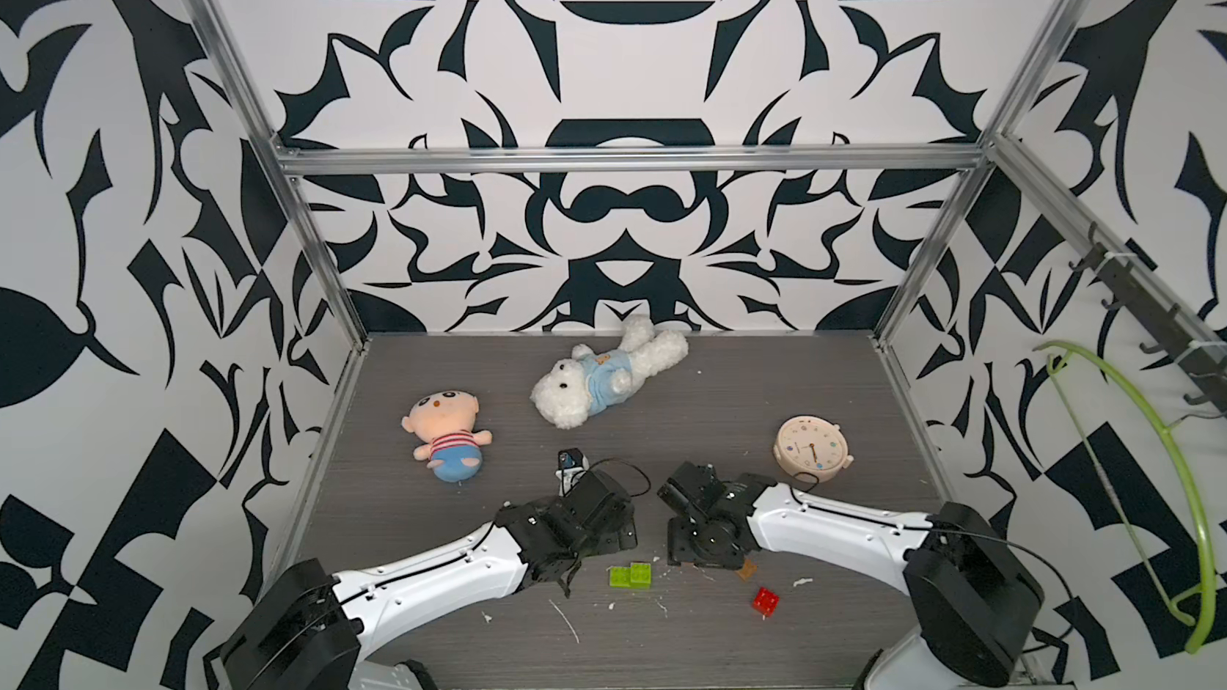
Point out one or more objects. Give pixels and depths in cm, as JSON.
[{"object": "lime green 2x2 lego brick", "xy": [642, 573], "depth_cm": 86.8}, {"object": "plush doll striped shirt", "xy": [447, 419], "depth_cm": 98.9}, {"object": "pink round toy clock", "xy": [806, 445], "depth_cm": 101.7}, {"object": "white teddy bear blue shirt", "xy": [570, 391], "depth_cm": 102.0}]
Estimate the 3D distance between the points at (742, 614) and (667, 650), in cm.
13.0
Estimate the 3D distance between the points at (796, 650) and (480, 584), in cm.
54.2
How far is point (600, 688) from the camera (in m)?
0.789
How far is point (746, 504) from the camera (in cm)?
62.9
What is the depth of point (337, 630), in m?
0.444
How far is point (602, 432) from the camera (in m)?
1.064
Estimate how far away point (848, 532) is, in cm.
53.0
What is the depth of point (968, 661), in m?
0.466
